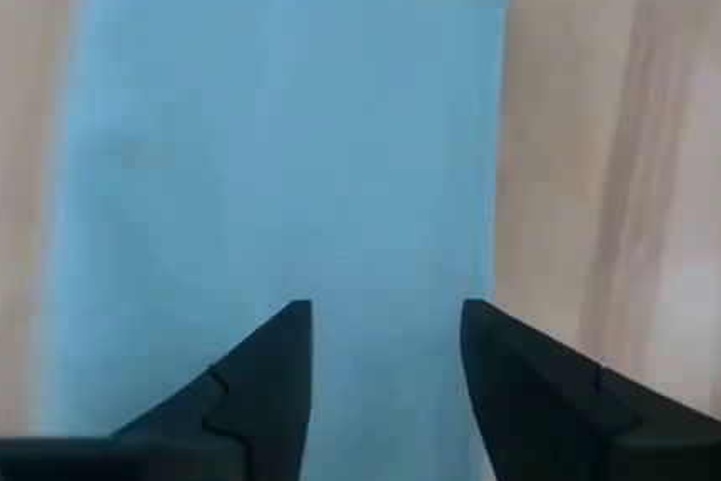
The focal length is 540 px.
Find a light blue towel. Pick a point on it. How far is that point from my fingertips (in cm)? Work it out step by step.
Where the fingertips would meet: pixel (389, 327), depth: about 11.0 cm
Light blue towel: pixel (281, 101), depth: about 15.1 cm
Ahead = object depth - fingertip depth = 15.1 - 11.0 = 4.1 cm
Right of the fingertips: about -2.6 cm
Down from the fingertips: about -5.6 cm
Straight-line distance = sqrt(ahead^2 + right^2 + down^2) = sqrt(4.1^2 + (-2.6)^2 + (-5.6)^2) = 7.4 cm
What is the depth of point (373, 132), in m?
0.155
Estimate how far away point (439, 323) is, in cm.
14.5
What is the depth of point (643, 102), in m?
0.185
